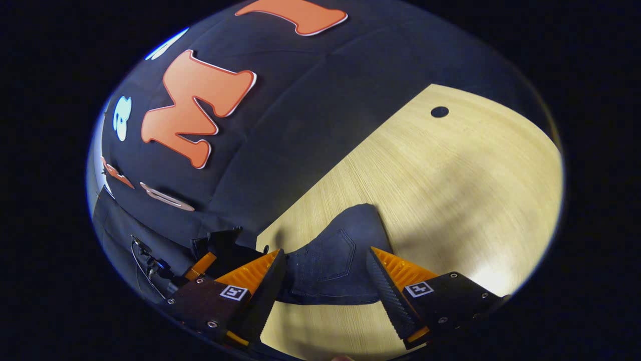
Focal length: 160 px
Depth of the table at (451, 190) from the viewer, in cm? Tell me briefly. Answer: It's roughly 20.4 centimeters from the lens.
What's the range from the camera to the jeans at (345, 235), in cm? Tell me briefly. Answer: I'd estimate 25.5 centimeters.
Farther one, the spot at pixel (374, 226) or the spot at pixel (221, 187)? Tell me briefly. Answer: The spot at pixel (221, 187) is the more distant one.
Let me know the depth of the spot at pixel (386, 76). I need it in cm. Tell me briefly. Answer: The depth is 32.4 centimeters.
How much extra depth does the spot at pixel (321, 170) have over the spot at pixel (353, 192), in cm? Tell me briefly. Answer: Close to 12.8 centimeters.
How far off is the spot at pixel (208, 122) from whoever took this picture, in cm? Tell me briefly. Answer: That's 29.6 centimeters.
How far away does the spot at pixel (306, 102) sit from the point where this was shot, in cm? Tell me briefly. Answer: I'd estimate 34.4 centimeters.
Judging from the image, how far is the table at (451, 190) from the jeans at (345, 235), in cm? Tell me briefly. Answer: Estimated: 20.7 centimeters.
